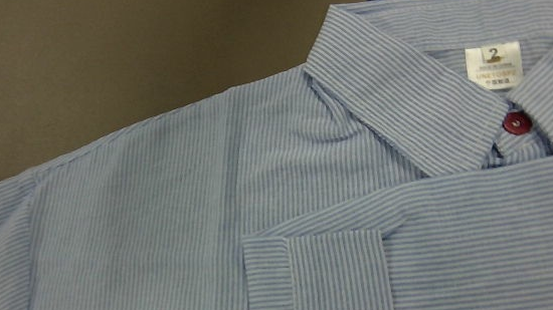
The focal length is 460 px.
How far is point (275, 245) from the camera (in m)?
0.23
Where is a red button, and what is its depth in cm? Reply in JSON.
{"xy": [518, 123], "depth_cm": 22.0}
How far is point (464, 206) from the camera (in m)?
0.21
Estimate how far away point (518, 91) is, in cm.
22.2
